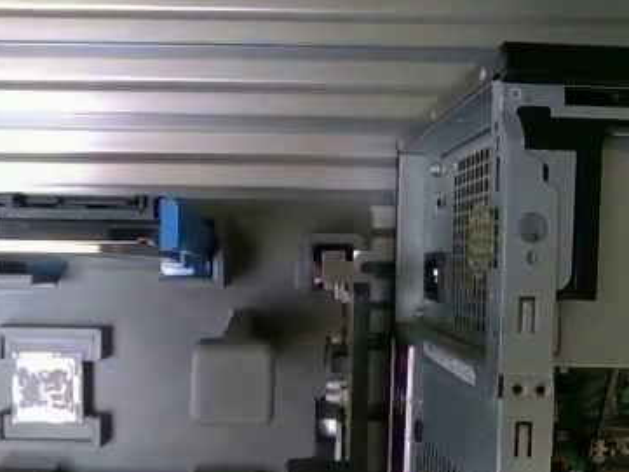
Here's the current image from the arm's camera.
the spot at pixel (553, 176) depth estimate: 216 millimeters
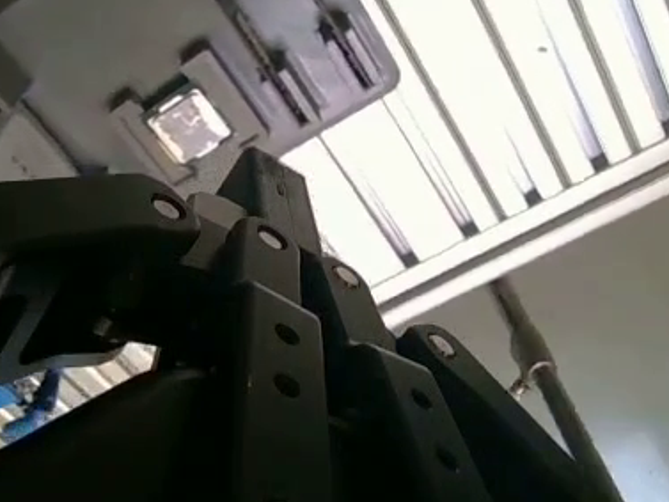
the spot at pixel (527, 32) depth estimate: 362 millimeters
